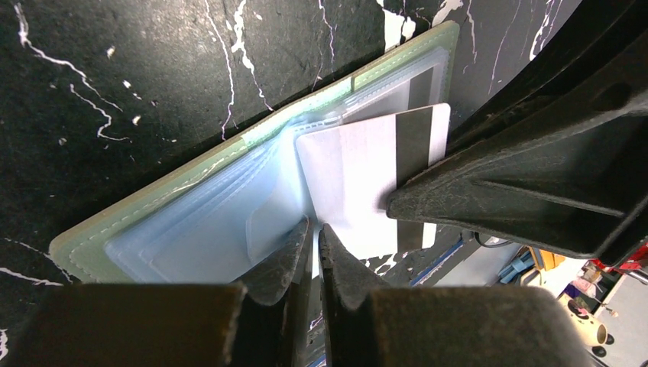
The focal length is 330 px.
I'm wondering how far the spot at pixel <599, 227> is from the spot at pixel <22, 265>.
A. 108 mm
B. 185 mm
B
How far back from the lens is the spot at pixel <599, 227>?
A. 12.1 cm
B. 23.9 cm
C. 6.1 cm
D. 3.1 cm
A
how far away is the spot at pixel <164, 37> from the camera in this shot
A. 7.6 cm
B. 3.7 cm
A
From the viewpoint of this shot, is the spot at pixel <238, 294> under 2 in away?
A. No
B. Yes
B
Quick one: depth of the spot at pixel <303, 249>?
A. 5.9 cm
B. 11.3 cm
B
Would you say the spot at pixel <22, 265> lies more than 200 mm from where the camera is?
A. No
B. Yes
A
